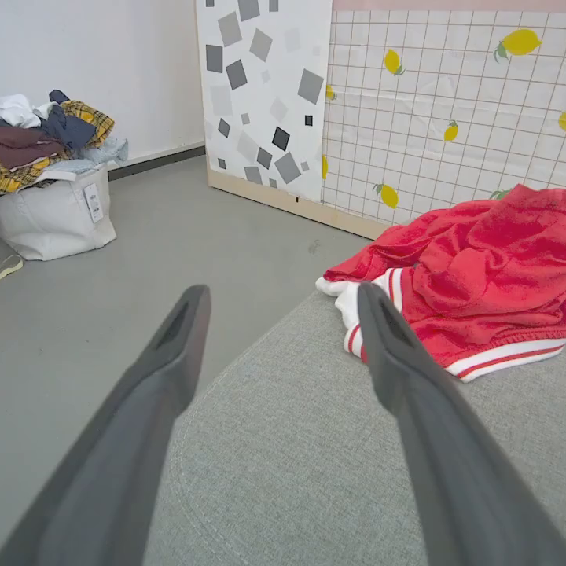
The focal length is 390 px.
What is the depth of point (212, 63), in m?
1.343
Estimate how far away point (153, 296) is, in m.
1.040
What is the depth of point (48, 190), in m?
1.079
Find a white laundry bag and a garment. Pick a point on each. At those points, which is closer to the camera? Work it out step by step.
White laundry bag: at (42, 203), depth ≈ 109.4 cm
Garment: at (473, 276), depth ≈ 28.3 cm
Depths: 28.3 < 109.4
Closer to the camera: garment
